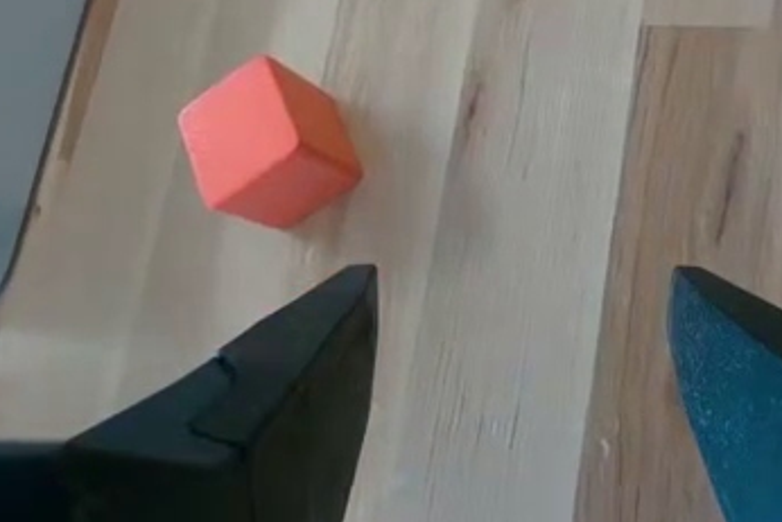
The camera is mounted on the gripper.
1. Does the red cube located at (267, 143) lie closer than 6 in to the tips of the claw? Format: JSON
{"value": true}
